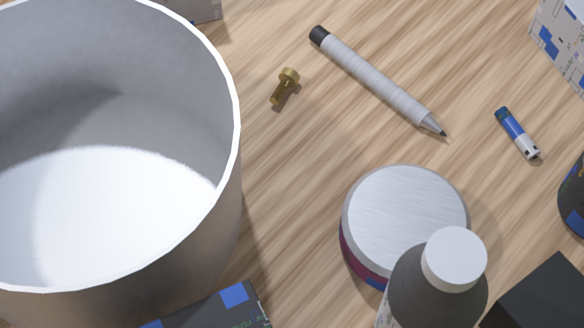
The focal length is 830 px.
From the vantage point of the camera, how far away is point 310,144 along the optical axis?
1.989ft

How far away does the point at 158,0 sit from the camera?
614mm

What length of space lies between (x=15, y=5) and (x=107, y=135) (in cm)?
12.1

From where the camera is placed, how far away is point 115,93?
2.032 feet

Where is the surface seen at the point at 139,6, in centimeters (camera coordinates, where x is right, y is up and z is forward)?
(-9.6, 10.0, 52.5)

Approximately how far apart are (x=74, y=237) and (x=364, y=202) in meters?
0.197

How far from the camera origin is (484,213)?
583 mm

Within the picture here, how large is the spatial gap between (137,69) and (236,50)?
8.8cm

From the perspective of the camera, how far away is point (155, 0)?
613 millimetres

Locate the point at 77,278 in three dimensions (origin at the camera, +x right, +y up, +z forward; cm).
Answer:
(-14.2, -7.6, 55.2)

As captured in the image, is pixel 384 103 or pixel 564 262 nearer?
pixel 564 262

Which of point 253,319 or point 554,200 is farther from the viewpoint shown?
point 554,200

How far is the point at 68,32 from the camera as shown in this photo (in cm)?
55.4

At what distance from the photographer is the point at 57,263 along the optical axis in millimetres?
556

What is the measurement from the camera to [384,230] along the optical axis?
53.8 centimetres

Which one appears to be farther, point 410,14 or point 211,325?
point 410,14

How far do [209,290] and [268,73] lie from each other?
17.7cm
